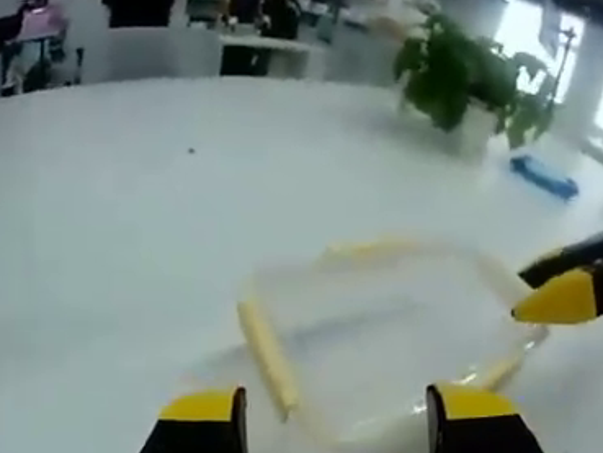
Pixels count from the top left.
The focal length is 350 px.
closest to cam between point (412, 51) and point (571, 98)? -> Comparing how far point (412, 51) and point (571, 98) are from the camera, the nearer is point (412, 51).
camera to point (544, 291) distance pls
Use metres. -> Measured from the camera, point (544, 291) is 0.147 m away.
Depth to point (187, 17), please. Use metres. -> Point (187, 17) is at a depth of 3.675 m.
